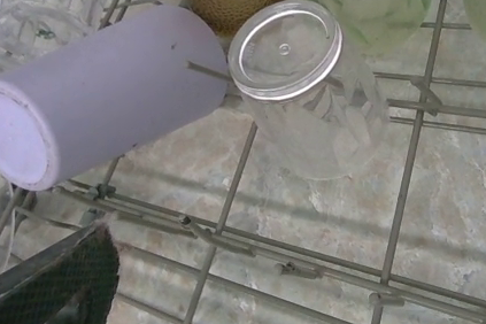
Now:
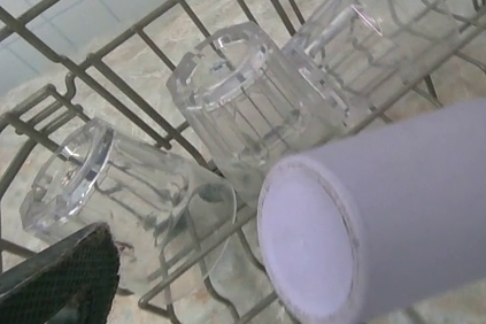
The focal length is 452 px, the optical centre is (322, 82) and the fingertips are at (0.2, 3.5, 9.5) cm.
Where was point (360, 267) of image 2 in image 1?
[51, 151]
